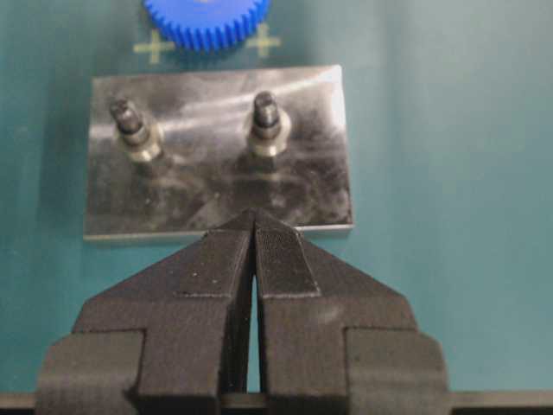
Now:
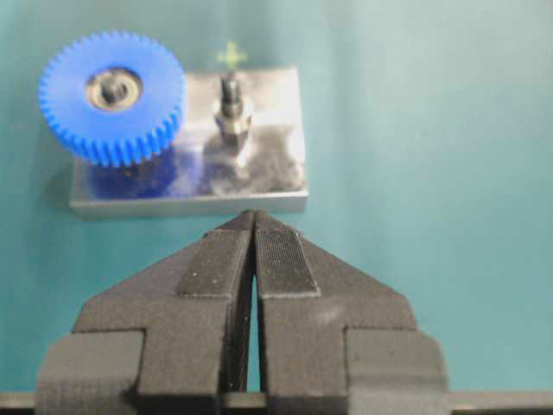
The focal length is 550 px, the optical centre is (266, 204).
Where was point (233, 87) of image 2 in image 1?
[269, 112]
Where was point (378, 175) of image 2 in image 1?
[434, 194]
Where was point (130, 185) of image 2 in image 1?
[150, 214]
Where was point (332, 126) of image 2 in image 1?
[380, 133]
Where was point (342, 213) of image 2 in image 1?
[391, 241]
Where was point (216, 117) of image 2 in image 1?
[248, 138]
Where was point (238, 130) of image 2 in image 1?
[273, 153]
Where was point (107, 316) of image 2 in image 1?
on the gripper
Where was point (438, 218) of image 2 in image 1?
[502, 248]
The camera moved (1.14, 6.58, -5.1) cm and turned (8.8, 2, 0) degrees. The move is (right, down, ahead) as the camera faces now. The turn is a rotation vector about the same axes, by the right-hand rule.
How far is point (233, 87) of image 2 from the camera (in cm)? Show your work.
In image 1: (269, 112)
Lens distortion: small
Without the rotation = (269, 112) rotated by (-8.8, -2, 0) degrees = (250, 197)
Shift in y = 197 - 87 = 110 px
Pixels from centre = 197 - 204 = -7 px
Depth = (focal length * move down - pixels from centre * move ahead) / shift = (550 * 6.58 - (-7) * (-5.1)) / 110 = (3619 - 35.7) / 110 = 3583.3 / 110 = 32.6 cm
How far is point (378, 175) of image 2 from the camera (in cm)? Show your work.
In image 1: (434, 194)
Lens distortion: small
Without the rotation = (434, 194) rotated by (-8.8, -2, 0) degrees = (415, 279)
Shift in y = 279 - 175 = 104 px
Pixels from centre = 279 - 204 = 75 px
Depth = (focal length * move down - pixels from centre * move ahead) / shift = (550 * 6.58 - 75 * (-5.1)) / 104 = (3619 - (-382.5)) / 104 = 4001.5 / 104 = 38.5 cm
